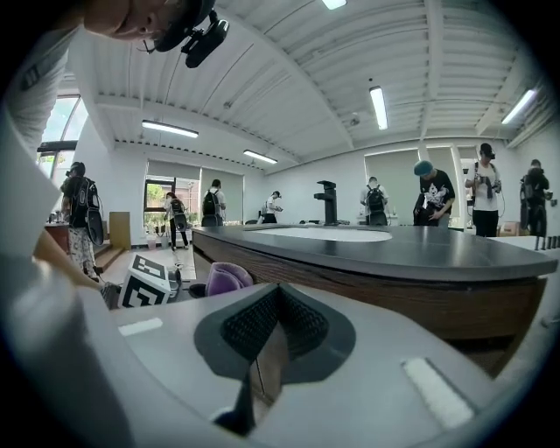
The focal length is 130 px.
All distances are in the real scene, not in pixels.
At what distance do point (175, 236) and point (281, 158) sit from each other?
4009 mm

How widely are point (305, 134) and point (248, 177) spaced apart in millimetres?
2932

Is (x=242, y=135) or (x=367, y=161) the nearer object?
(x=242, y=135)

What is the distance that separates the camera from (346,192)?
3.65 metres

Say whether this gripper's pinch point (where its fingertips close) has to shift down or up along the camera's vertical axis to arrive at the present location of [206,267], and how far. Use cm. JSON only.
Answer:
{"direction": "down", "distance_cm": 9.2}

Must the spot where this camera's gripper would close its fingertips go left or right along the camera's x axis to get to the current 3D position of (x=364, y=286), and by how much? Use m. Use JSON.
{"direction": "right", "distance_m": 0.080}

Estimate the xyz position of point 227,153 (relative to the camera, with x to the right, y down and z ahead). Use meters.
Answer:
(-1.760, -2.221, 3.933)

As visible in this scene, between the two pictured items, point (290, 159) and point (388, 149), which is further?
point (290, 159)

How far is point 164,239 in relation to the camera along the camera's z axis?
9.620 feet

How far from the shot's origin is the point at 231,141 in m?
3.23

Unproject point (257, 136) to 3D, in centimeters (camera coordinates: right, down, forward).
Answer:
(-58.9, -217.4, 307.7)

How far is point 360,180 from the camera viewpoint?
3.38 metres

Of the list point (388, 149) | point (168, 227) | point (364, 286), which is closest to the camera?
point (364, 286)

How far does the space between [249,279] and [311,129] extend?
11.689ft

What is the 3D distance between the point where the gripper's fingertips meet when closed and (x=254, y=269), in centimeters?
10.3

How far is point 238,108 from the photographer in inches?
80.62

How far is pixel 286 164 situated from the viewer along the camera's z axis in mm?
4751

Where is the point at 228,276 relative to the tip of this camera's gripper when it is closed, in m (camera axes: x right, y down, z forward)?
(-0.081, 0.043, 0.101)

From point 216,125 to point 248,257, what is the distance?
3.21 metres

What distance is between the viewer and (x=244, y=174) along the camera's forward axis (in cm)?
502.8

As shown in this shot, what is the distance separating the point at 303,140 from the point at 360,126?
5.011ft

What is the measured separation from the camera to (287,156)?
3.99 m

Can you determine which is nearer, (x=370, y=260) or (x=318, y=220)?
(x=370, y=260)

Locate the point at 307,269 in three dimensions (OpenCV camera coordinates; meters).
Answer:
(0.029, 0.053, 0.136)

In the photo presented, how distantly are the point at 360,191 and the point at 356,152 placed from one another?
1.18 m

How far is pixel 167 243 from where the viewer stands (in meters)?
3.01

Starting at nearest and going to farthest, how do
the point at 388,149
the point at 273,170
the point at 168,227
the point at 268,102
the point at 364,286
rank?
the point at 364,286 < the point at 268,102 < the point at 388,149 < the point at 168,227 < the point at 273,170
